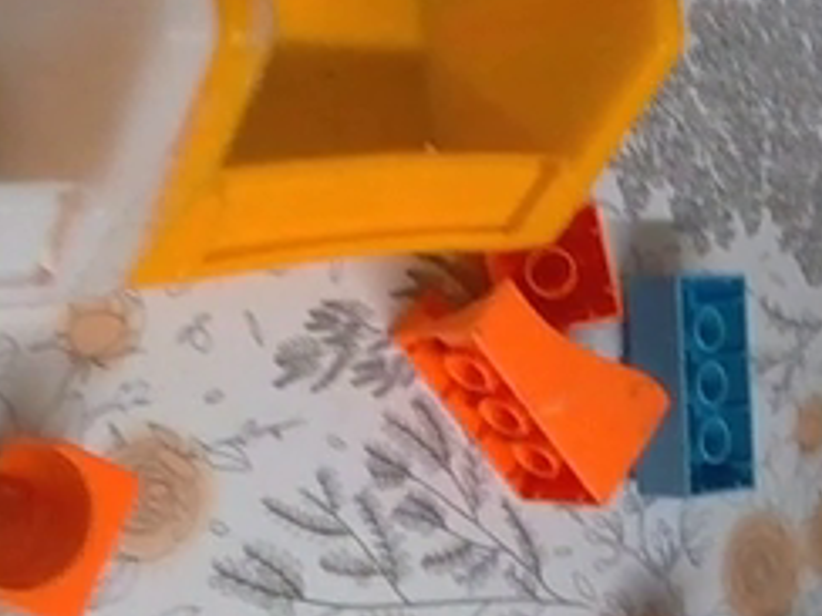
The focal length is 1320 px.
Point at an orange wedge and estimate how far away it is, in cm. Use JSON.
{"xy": [533, 392], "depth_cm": 32.2}
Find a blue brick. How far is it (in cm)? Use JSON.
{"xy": [695, 378], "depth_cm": 37.4}
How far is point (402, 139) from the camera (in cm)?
33.8
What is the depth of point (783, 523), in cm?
43.1
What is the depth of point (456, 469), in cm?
34.5
